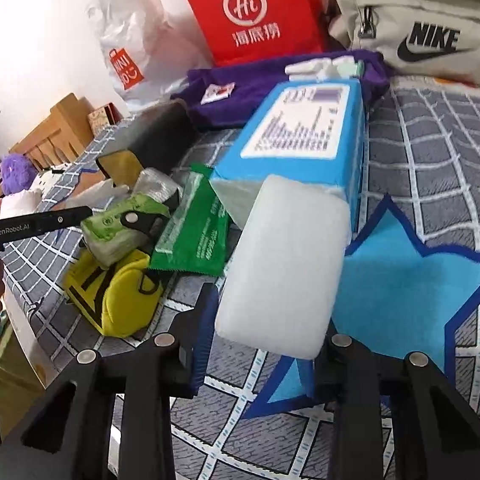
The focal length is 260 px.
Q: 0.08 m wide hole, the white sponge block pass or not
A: Yep
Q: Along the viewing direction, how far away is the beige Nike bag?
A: 0.252 m
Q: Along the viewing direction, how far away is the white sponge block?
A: 0.073 m
